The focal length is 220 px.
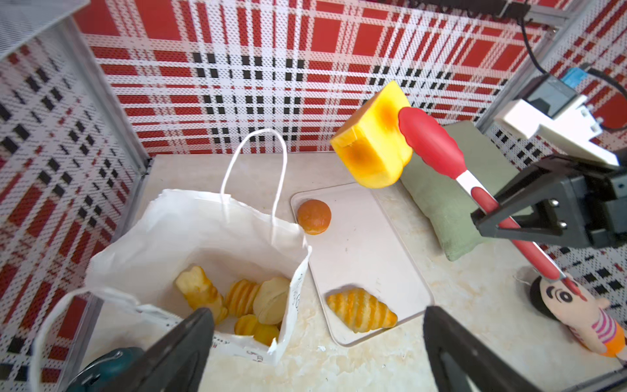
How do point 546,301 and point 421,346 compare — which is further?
point 546,301

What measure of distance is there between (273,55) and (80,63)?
40.1cm

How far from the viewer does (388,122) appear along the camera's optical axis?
0.233m

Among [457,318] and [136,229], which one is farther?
[457,318]

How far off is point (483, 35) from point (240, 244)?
0.818m

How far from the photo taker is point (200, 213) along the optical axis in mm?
320

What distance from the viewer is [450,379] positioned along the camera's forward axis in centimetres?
7.9

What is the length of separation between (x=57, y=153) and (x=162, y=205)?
0.325 metres

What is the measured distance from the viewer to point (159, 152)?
68.0 centimetres

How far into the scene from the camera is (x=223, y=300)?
431mm

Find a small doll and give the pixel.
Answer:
[590,315]

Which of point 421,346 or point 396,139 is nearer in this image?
point 396,139

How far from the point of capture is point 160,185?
2.000 feet

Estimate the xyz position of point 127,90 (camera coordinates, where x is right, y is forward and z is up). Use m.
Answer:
(-0.463, 0.536, 0.235)

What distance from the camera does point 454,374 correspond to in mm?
79

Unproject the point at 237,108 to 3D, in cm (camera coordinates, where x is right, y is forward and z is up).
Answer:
(-23.0, 64.0, 23.2)

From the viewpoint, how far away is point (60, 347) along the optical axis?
1.304ft

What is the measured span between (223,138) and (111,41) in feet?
1.005
